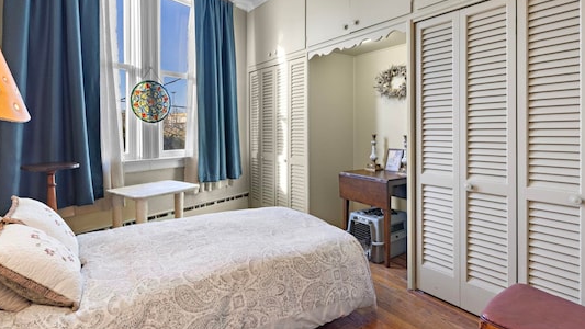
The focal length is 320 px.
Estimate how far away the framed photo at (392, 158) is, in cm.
303.7
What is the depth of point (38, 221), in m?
1.46
